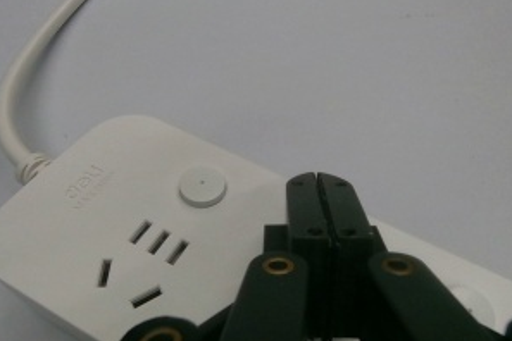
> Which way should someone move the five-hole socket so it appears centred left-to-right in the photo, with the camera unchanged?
right
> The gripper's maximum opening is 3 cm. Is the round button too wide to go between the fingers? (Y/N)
N
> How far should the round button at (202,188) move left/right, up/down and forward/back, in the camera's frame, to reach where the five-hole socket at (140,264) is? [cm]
left by 1.4 cm, then down by 2.0 cm, then back by 1.3 cm
